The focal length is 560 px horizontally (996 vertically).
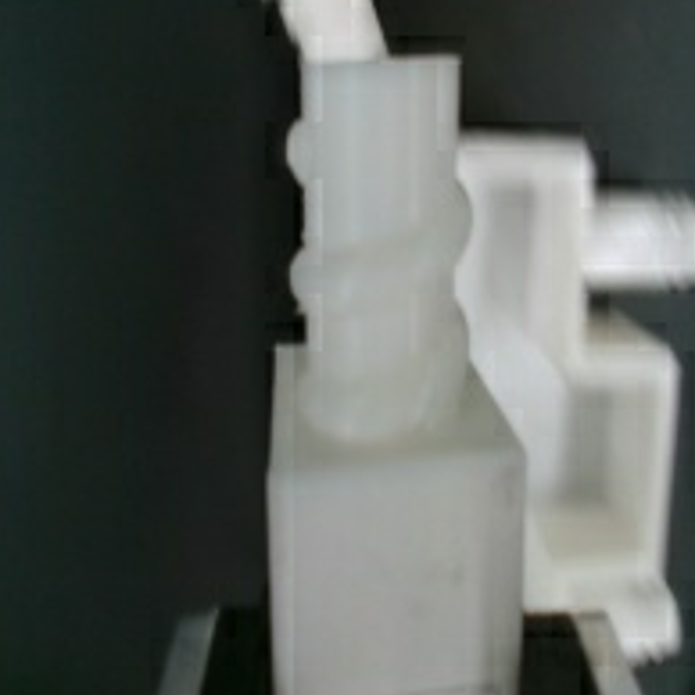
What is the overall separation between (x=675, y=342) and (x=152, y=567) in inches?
7.13

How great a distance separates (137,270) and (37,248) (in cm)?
2.8

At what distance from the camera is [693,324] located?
19.5 centimetres

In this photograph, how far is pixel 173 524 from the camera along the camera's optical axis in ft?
0.598

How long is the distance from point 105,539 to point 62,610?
0.019 metres

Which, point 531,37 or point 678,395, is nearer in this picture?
point 531,37

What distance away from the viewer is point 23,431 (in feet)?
0.567

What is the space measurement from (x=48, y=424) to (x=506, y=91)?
0.498 ft

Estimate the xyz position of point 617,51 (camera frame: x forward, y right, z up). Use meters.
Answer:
(0.178, 0.086, 0.053)

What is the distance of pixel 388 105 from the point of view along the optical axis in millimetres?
68

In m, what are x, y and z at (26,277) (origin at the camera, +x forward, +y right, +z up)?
(0.167, -0.093, 0.011)

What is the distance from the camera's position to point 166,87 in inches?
6.48

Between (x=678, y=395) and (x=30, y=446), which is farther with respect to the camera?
(x=678, y=395)

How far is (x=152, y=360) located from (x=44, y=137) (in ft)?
0.150

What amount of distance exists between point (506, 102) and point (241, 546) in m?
0.117

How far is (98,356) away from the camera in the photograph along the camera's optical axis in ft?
0.567

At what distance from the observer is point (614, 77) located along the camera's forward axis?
17.9 cm

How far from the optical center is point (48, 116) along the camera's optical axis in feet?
0.532

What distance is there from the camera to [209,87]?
6.54 inches

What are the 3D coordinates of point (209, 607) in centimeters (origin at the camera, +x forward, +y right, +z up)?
(18.7, -4.5, -4.8)

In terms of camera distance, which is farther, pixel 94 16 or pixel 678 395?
pixel 678 395
